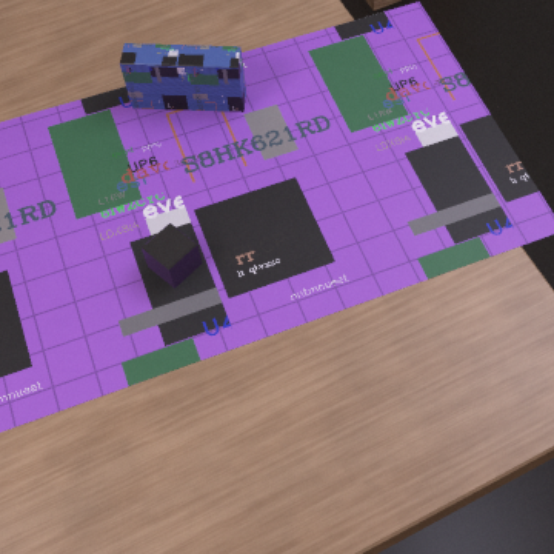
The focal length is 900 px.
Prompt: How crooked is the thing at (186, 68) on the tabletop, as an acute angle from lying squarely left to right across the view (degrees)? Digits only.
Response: 4

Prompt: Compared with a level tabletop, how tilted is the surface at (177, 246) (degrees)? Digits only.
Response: 1

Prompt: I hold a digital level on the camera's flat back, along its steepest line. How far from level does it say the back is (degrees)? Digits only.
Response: 30

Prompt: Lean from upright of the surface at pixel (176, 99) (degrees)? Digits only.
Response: 0

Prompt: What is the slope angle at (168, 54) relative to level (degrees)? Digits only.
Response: 0

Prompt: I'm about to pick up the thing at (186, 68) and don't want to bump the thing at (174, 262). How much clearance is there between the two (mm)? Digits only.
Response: 133

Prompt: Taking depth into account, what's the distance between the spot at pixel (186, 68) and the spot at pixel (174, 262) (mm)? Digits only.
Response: 170

